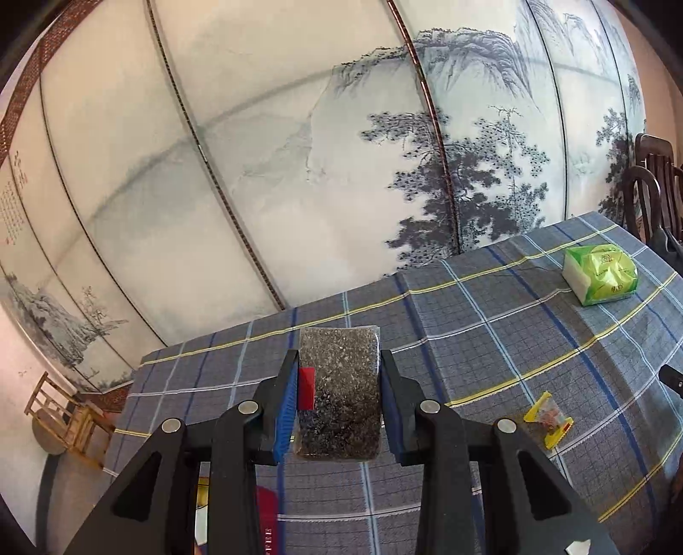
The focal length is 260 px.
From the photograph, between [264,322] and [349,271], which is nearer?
[264,322]

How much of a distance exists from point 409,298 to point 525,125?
1.905 feet

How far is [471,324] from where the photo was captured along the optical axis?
0.351 m

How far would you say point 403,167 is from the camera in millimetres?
515

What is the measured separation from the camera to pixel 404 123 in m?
0.458

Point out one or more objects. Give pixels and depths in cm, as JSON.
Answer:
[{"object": "bench", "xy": [491, 342], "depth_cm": 31.4}, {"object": "dark speckled snack block", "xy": [338, 387], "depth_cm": 10.4}]

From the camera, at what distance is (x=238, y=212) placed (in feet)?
1.830

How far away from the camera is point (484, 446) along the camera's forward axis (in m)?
0.057

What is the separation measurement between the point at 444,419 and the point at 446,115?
59.6 centimetres

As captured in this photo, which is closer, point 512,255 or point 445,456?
point 445,456

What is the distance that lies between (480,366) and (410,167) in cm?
42.8

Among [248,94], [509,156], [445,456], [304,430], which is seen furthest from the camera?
[509,156]

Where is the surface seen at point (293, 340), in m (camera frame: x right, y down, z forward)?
(-0.081, 0.089, 0.453)

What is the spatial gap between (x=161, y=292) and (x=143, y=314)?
14.7 centimetres

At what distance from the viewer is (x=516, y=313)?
1.088 ft

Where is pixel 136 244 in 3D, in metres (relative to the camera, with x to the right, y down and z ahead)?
(-0.566, -0.128, 0.565)

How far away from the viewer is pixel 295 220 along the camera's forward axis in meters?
0.579

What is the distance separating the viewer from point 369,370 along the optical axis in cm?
10.6
